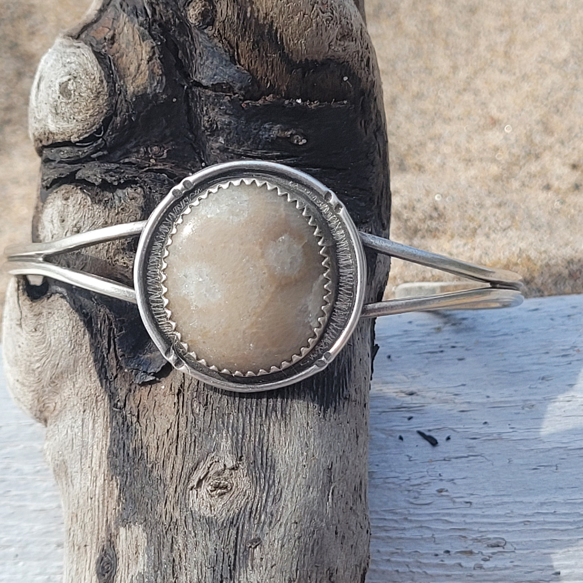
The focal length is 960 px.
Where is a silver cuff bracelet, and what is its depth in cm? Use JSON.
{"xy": [256, 276], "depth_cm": 11.3}
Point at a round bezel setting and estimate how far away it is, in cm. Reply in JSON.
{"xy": [333, 264], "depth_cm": 11.6}
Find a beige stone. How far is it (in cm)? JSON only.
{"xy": [245, 278], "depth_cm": 11.3}
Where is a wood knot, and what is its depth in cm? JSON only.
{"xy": [218, 487], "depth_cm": 11.4}
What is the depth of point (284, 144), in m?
0.118
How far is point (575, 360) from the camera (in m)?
0.146
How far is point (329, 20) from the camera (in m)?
0.113
